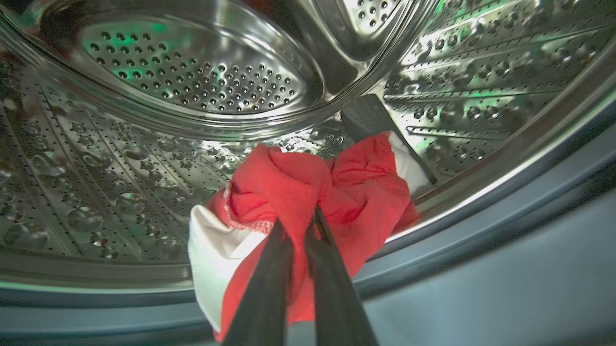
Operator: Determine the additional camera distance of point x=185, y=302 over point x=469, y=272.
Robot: approx. 2.5cm
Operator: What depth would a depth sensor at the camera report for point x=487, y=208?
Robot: approx. 13.3cm
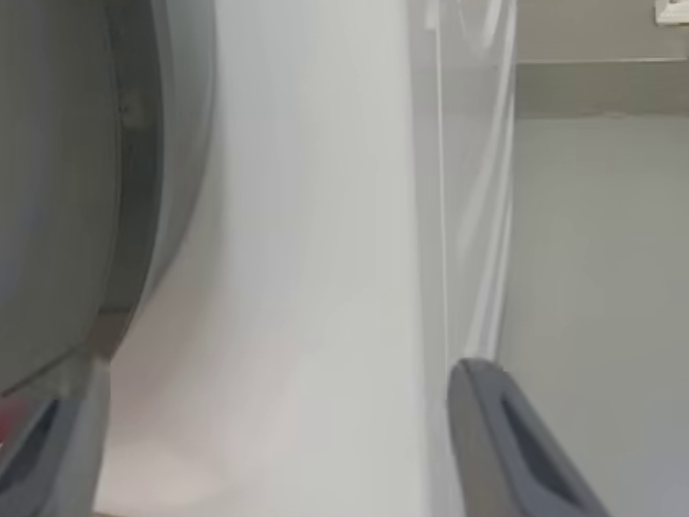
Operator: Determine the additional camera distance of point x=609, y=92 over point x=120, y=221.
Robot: approx. 68.9cm
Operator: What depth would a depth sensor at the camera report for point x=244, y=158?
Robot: approx. 30.0cm
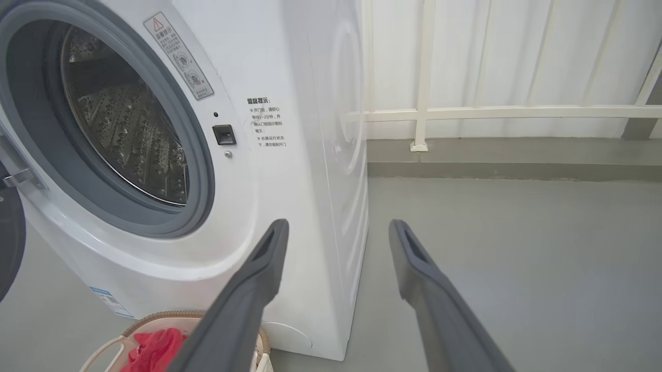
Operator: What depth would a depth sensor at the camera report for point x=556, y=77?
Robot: approx. 83.6cm
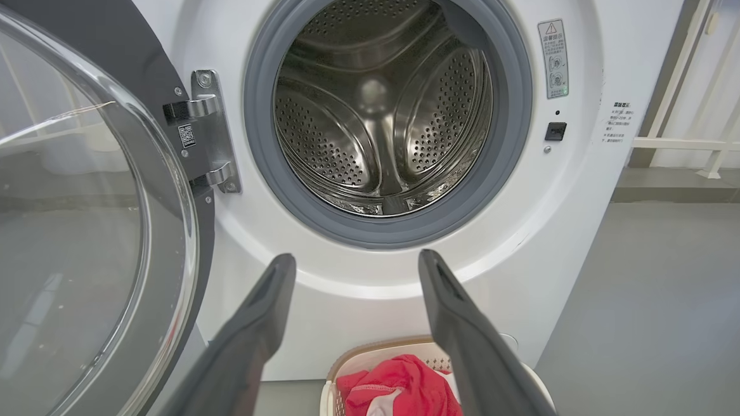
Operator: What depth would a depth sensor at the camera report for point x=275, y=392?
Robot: approx. 53.5cm
